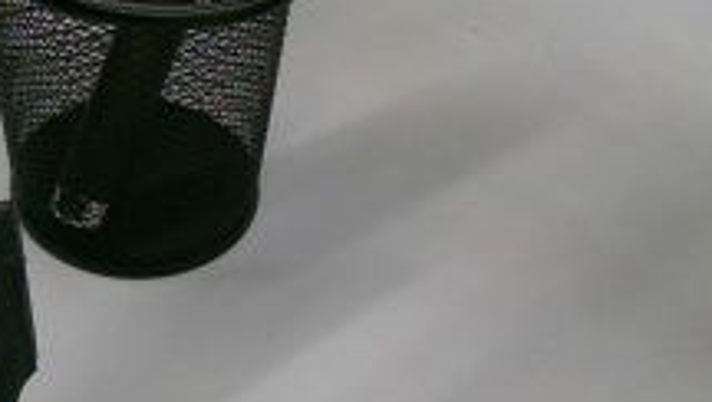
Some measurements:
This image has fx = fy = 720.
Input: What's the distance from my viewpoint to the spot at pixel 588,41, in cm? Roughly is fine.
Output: Roughly 40cm.
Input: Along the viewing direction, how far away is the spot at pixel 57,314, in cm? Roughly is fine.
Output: Roughly 21cm.
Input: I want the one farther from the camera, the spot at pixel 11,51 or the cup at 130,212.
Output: The cup at 130,212.
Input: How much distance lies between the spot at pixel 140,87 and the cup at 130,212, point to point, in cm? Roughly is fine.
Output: Roughly 5cm.
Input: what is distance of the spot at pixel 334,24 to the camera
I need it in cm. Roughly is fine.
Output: Roughly 35cm.
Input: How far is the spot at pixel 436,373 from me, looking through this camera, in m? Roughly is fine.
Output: Roughly 0.22m.
